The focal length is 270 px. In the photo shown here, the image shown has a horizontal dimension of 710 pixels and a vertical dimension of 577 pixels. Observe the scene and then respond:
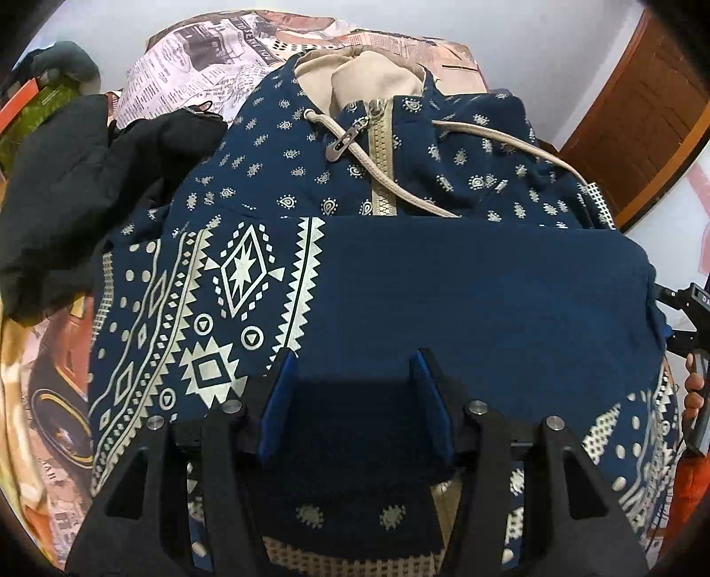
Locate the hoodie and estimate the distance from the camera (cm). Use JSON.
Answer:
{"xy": [399, 248], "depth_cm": 13.7}

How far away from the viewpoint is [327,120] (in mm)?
146

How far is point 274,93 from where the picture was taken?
0.600 feet

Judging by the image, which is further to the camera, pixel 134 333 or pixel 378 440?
pixel 134 333

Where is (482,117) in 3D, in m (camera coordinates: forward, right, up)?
(0.144, 0.086, 0.114)

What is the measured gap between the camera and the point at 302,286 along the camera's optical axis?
5.17 inches

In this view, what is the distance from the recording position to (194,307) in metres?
0.125

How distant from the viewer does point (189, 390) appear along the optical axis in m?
0.105

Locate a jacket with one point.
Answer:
[84, 186]

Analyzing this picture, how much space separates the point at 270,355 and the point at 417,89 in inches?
9.39

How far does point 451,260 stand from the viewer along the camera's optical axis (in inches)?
5.30

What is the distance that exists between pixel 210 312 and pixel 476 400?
124mm

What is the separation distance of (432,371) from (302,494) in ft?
0.238

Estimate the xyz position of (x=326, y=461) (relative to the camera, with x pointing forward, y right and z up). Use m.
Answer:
(0.094, -0.012, -0.072)

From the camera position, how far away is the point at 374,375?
11.5cm

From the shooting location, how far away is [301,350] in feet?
0.396

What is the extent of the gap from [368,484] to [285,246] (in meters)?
0.119

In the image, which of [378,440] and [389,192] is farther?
[389,192]

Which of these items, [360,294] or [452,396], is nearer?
[452,396]
